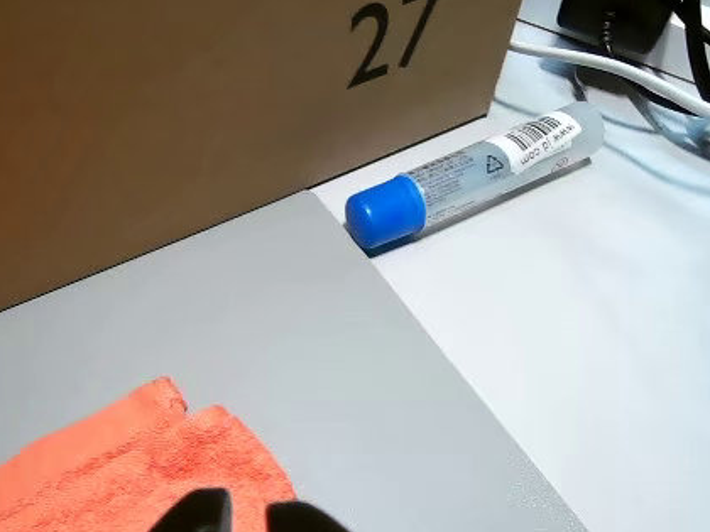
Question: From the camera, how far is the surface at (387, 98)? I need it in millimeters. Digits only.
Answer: 278

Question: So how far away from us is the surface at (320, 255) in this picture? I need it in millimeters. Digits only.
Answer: 264

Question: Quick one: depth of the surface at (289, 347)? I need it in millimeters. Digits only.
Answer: 234

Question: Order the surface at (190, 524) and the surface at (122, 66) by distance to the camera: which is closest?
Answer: surface at (190, 524)

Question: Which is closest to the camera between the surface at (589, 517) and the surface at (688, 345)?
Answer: surface at (589, 517)

